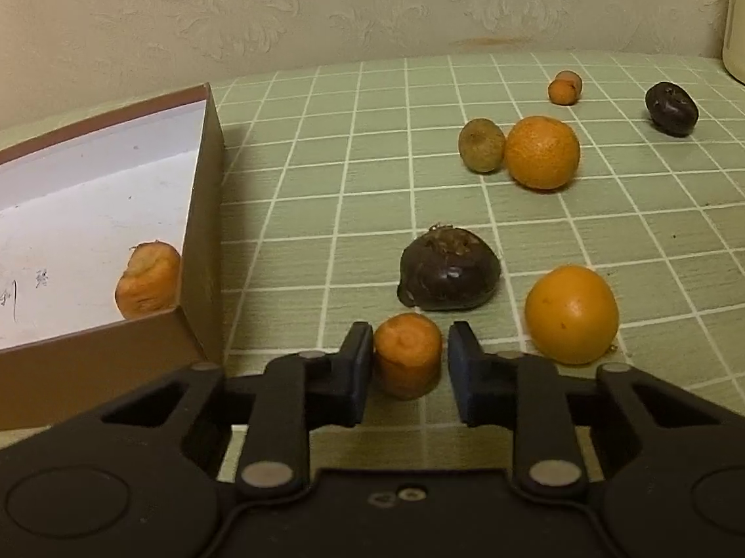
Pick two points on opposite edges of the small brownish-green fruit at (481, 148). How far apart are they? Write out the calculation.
Actual size ~ 3.0 cm
Edge pixels: (481, 118), (481, 174)
Apparent size = 174 - 118 = 56 px
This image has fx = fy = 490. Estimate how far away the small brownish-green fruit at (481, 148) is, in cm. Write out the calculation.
Depth = focal length * actual size / apparent size = 490 * 3.0 / 56 = 26.2 cm
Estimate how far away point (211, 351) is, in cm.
15.5
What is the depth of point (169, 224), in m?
0.245
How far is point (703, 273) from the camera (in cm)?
19.2
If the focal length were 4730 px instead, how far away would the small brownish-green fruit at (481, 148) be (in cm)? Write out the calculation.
Depth = focal length * actual size / apparent size = 4730 * 3.0 / 56 = 253.4 cm
